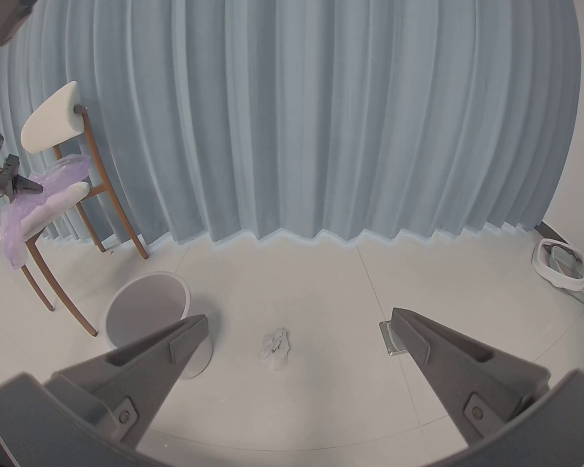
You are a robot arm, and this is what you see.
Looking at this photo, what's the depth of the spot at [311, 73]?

20.0 in.

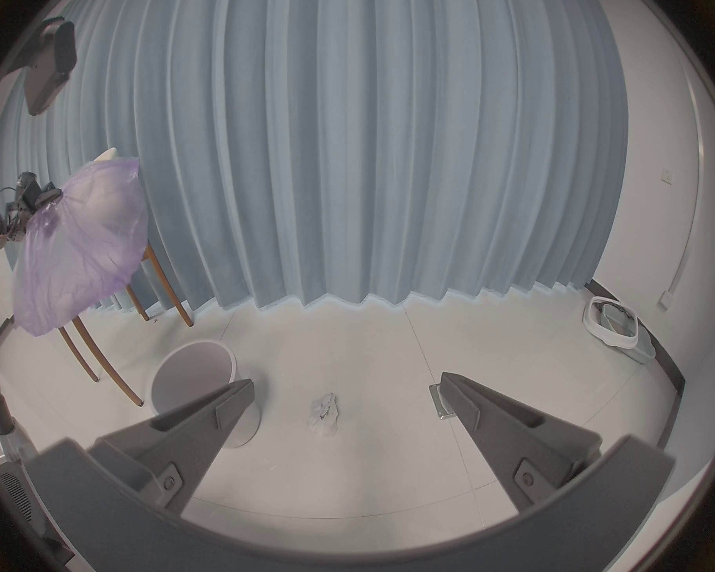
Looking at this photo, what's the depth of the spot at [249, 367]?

24.9 in.

